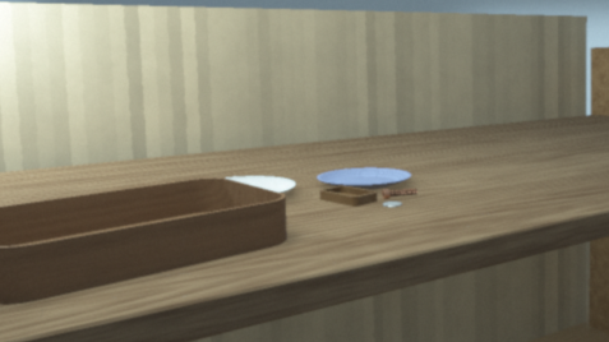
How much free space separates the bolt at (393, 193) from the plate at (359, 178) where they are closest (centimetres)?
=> 3.4
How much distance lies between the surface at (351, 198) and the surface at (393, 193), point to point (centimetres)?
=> 6.3
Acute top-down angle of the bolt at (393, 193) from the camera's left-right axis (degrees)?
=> 12
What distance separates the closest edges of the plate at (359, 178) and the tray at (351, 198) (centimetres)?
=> 0.8
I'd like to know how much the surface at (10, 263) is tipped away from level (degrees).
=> 90
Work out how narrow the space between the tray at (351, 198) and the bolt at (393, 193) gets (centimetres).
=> 1.0
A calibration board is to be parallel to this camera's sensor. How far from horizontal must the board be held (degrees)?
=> 81
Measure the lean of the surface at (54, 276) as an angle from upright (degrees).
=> 0
